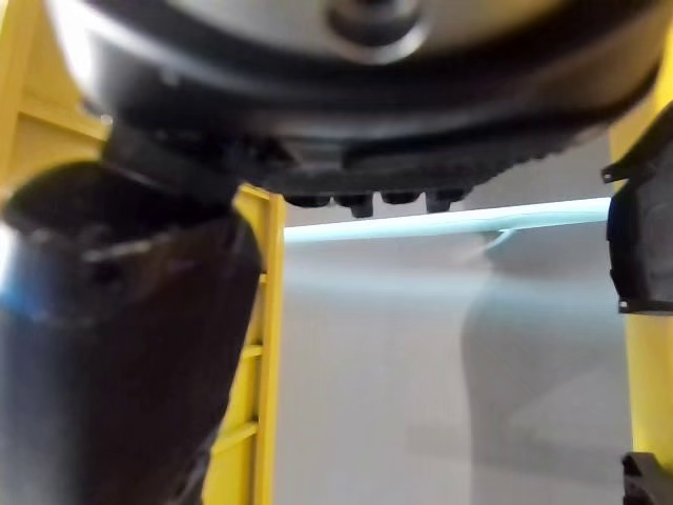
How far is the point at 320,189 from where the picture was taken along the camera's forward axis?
0.073m

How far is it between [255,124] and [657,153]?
27.0cm

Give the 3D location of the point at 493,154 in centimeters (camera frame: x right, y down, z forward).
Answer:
(2.9, -2.0, 6.0)

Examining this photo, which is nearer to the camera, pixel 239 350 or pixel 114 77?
pixel 114 77

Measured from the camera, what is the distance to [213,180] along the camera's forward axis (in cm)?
6.1

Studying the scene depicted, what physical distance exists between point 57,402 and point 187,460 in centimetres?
3.1

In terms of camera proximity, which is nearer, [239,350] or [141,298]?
[141,298]

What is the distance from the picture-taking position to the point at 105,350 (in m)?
0.043

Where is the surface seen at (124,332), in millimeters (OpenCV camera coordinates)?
(-31, 10, 45)

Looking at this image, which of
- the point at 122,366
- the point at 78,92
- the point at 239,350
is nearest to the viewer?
the point at 122,366

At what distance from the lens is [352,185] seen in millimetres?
71

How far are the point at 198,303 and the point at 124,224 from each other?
1.7cm

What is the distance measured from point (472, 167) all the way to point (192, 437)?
79 millimetres

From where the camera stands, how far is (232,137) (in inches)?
2.16

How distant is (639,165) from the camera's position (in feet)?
0.594

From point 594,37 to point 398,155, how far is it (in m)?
0.033

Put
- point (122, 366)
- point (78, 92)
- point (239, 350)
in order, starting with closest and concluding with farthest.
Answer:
point (122, 366) → point (239, 350) → point (78, 92)

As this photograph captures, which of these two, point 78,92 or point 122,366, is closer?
point 122,366

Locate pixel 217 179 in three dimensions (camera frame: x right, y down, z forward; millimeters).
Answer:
(-24, -15, 61)

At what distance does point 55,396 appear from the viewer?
44 mm

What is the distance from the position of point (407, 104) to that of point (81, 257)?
0.052m

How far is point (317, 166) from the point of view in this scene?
0.204 ft

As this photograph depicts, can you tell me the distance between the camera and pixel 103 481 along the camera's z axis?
50 mm
